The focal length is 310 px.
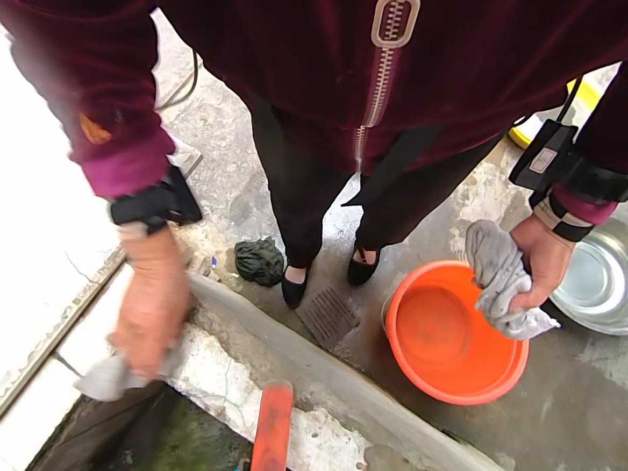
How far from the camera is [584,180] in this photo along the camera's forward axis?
306mm

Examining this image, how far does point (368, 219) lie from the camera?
0.815 m

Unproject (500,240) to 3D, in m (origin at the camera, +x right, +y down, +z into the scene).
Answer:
(0.231, 0.006, 0.387)

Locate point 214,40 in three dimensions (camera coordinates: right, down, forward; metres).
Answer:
(-0.056, -0.110, 0.176)

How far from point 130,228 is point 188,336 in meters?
0.154

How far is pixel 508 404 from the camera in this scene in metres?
1.042

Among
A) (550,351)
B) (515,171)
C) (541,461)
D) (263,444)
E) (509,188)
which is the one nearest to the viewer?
(263,444)

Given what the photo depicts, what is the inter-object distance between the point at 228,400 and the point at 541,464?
3.526 feet

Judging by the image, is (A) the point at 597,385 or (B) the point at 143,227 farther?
(A) the point at 597,385

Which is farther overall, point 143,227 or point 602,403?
point 602,403

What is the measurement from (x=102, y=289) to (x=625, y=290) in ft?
4.634

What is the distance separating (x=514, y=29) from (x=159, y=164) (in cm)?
30.3

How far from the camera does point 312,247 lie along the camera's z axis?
97.7 cm

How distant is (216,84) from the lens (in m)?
1.338

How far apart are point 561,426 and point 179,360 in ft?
3.976

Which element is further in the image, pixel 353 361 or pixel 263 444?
pixel 353 361

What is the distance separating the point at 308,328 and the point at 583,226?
0.849 m

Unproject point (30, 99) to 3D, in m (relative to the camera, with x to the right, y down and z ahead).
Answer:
(-0.657, -0.316, 0.723)

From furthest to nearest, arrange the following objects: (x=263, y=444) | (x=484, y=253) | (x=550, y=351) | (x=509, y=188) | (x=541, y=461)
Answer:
(x=509, y=188), (x=550, y=351), (x=541, y=461), (x=484, y=253), (x=263, y=444)

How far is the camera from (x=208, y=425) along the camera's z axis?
604mm

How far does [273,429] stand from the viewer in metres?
0.297

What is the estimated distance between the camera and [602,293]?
1.043 m

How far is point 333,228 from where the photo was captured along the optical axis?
1.140 metres
